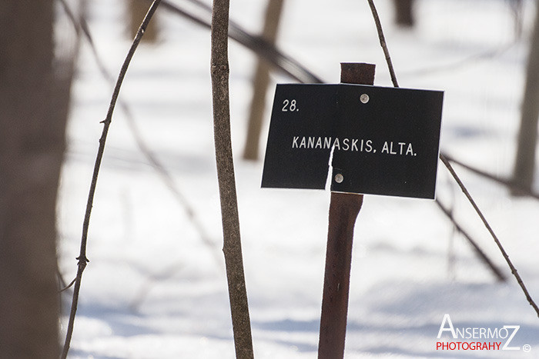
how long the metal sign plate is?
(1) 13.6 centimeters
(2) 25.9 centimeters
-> 1
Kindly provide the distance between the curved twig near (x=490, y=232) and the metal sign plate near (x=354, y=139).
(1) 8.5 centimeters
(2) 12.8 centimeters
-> 2
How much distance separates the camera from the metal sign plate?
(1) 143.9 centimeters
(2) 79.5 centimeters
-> 2
